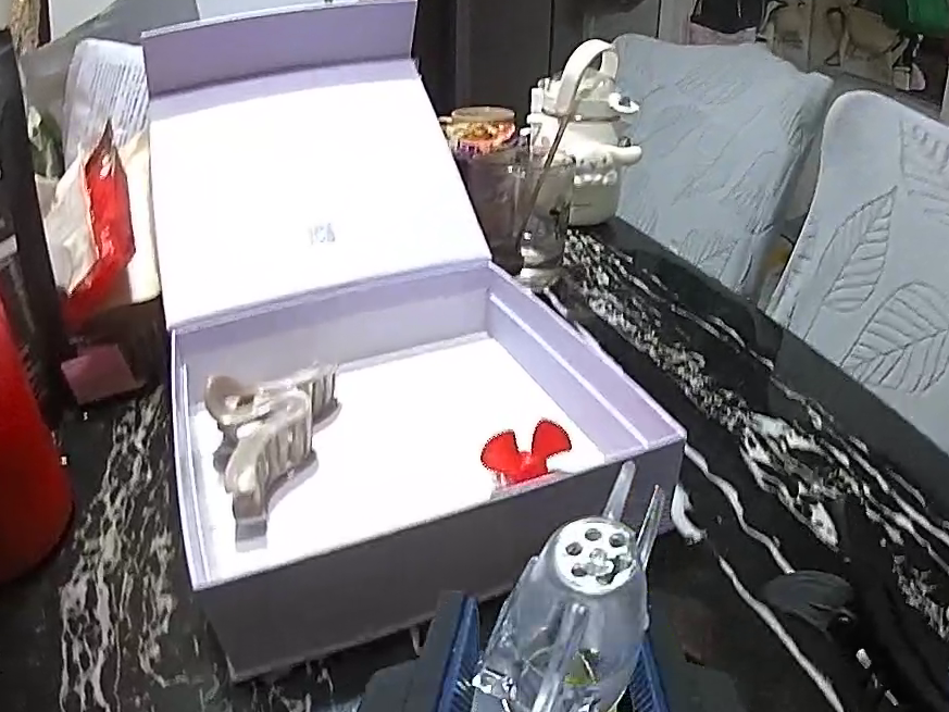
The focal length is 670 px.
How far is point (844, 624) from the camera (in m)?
0.146
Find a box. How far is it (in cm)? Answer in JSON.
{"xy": [315, 225], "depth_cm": 41.5}
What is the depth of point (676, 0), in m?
1.683
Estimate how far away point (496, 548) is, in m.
0.279
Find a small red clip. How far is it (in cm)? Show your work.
Position in the image: (502, 456)
Endpoints: (485, 466), (570, 439)
Apparent span = sqrt((570 - 485)^2 + (466 - 439)^2) = 89 px
Actual span: about 4.5 cm
Distance from the camera = focal length * actual span / apparent span = 670 * 4.5 / 89 = 33.9 cm
